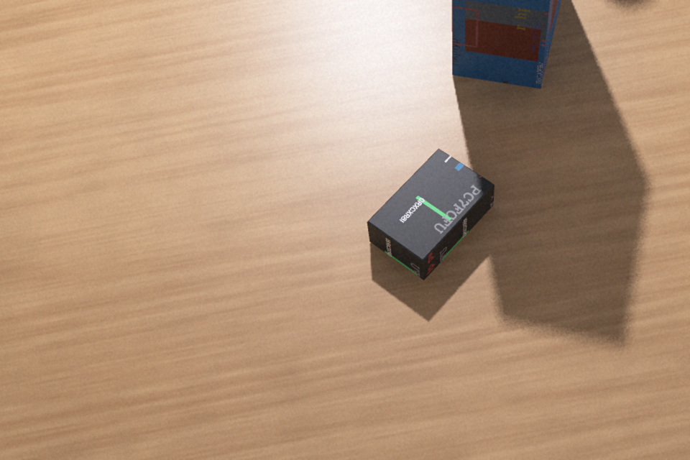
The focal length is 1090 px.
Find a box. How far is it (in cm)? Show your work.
Position in the image: (430, 213)
Edges: (390, 256), (470, 170)
Size in the image = √((470 − 390)² + (256 − 170)²) = 117 px
True size ≈ 7.6 cm
Distance = focal length × true size ÷ size in the image = 1090 × 7.6 ÷ 117 = 70.8 cm
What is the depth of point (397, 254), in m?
0.692
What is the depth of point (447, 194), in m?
0.693
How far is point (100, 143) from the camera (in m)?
0.772
